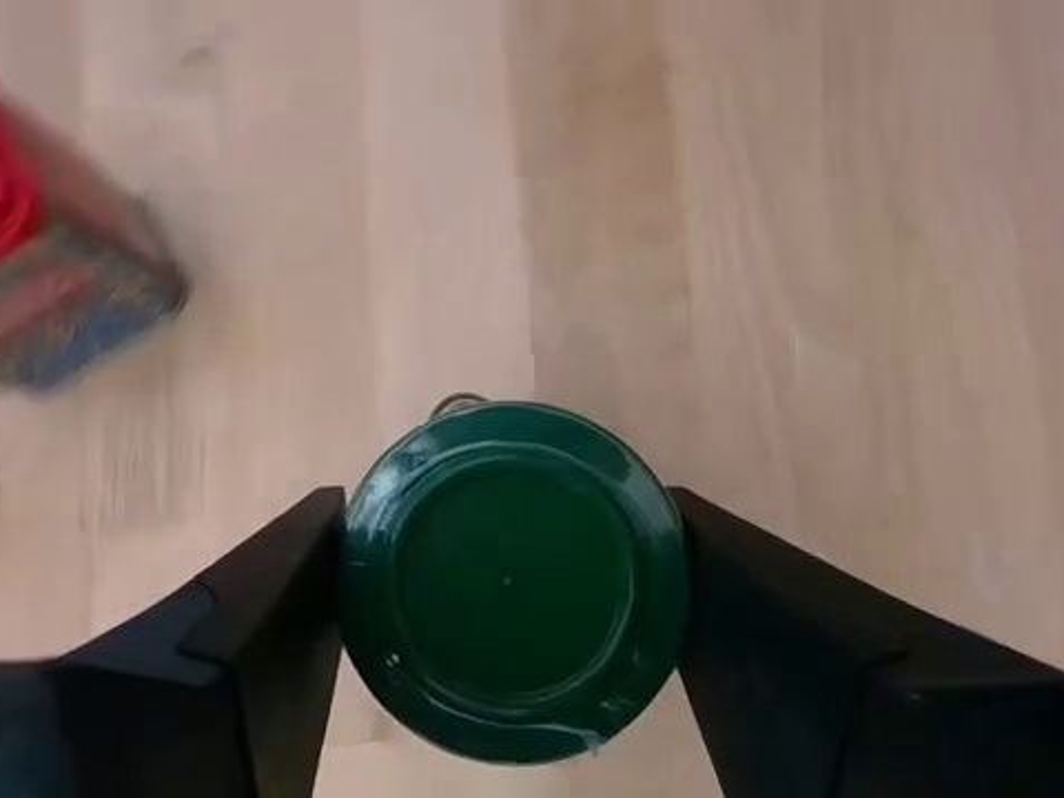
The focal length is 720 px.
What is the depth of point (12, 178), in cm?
15.0
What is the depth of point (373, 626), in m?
0.09
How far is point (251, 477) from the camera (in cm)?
21.8
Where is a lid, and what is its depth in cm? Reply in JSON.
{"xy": [513, 597], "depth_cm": 8.7}
